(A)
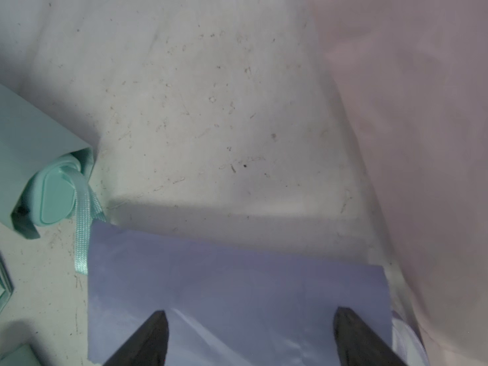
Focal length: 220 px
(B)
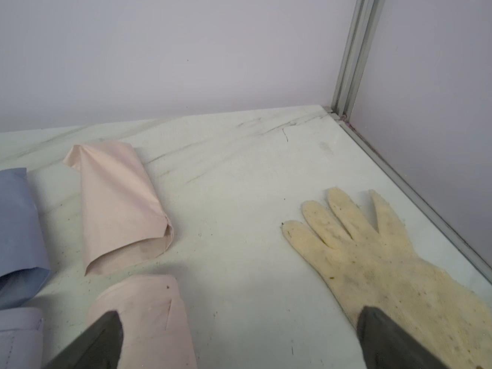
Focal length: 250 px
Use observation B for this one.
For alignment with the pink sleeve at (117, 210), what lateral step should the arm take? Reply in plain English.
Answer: Taken left-right from the claw, the pink sleeve at (117, 210) is located 12.4 cm to the left.
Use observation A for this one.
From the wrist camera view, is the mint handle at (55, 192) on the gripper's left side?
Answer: yes
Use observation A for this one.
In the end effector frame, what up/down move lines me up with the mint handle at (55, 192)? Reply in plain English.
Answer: The up/down offset of the mint handle at (55, 192) from the tool axis, in the gripper's own frame, is 2.6 cm up.
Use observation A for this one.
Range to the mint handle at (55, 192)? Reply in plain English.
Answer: The mint handle at (55, 192) has a depth from the camera of 14.4 cm.
